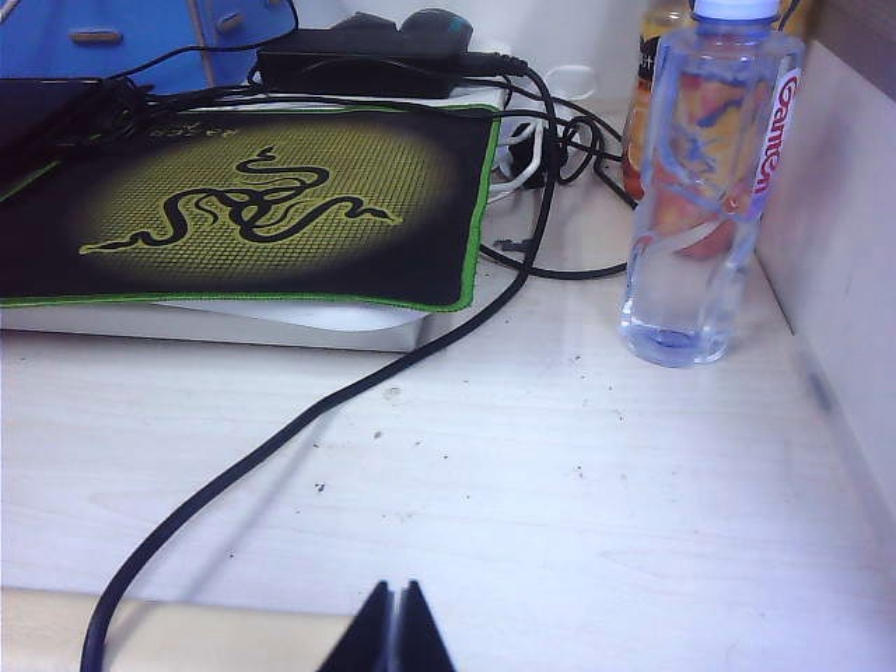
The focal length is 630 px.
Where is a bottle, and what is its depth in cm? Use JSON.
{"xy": [707, 184], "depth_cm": 27.8}
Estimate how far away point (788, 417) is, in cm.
30.3
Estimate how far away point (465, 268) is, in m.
0.294
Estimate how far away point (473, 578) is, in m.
0.243
